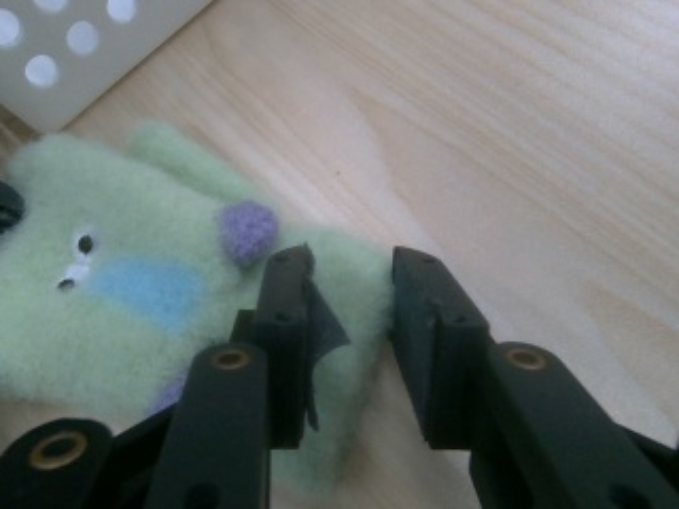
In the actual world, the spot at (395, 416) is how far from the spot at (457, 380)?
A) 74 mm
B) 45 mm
B
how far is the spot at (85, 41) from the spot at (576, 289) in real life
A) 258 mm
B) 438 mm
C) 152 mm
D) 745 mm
C
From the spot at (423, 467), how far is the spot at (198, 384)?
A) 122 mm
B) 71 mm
B
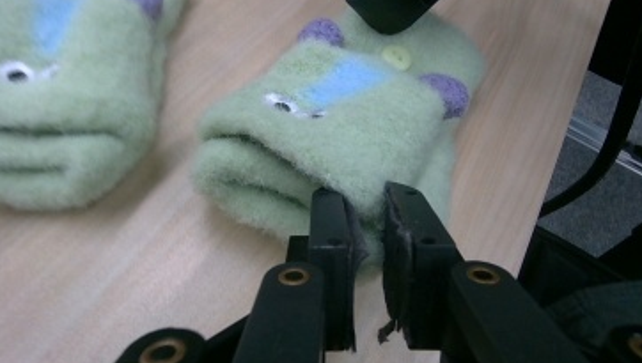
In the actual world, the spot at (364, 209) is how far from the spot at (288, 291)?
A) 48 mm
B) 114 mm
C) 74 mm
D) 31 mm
D
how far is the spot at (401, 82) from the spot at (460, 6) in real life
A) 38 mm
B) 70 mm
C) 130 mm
C
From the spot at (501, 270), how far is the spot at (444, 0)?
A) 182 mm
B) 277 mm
A
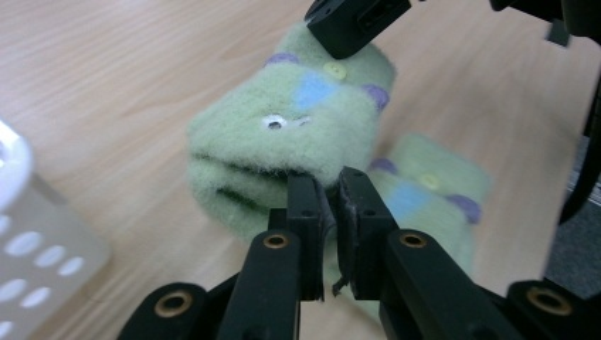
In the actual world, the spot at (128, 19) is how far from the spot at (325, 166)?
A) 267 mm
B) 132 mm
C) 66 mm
A
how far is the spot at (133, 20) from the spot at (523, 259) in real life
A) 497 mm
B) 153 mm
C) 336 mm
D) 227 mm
C
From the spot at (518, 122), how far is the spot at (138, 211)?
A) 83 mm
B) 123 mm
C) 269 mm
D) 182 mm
C
